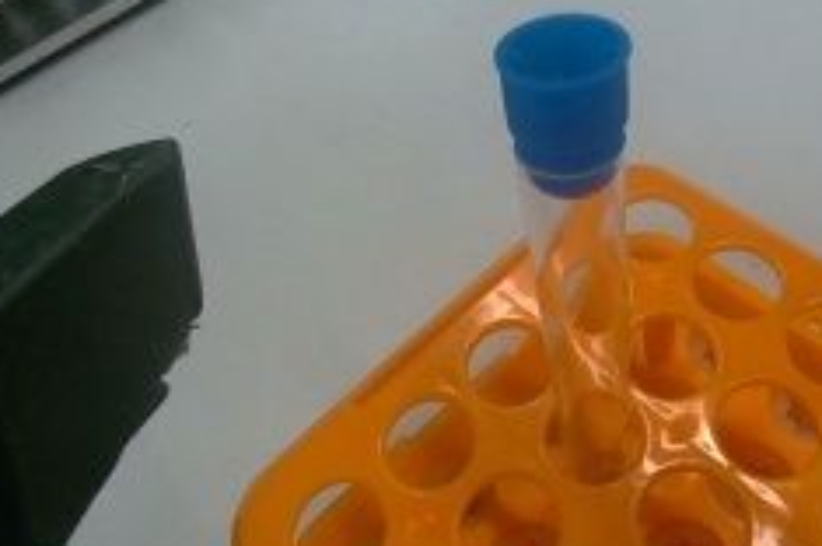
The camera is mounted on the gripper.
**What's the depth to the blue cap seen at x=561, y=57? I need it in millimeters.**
That's 93 mm.

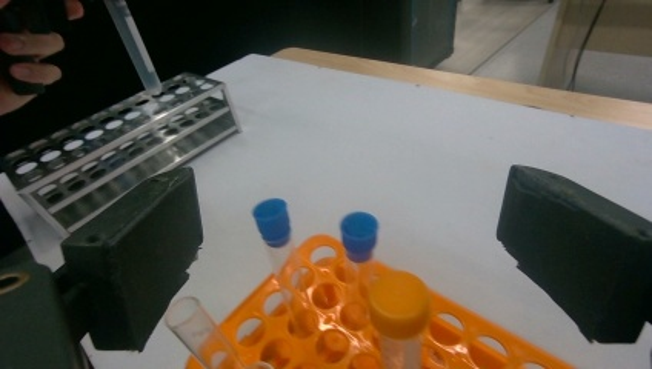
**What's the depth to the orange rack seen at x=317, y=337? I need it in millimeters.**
That's 188 mm.

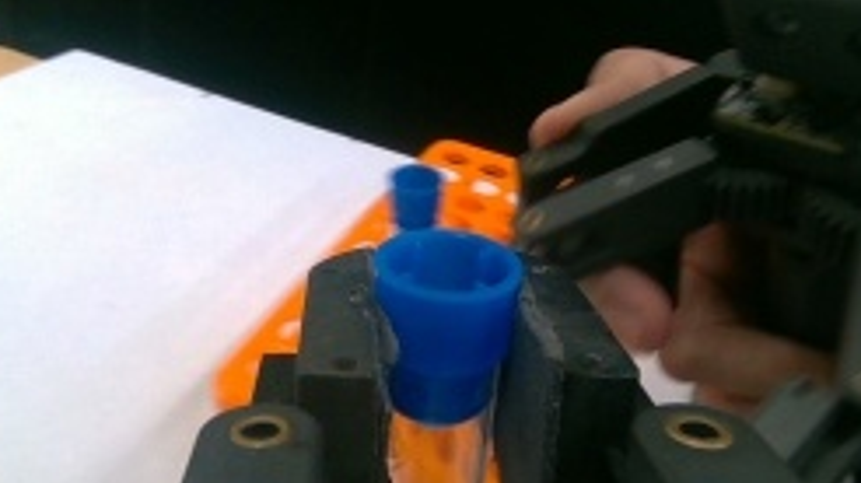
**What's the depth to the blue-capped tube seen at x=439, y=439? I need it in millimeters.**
That's 100 mm.

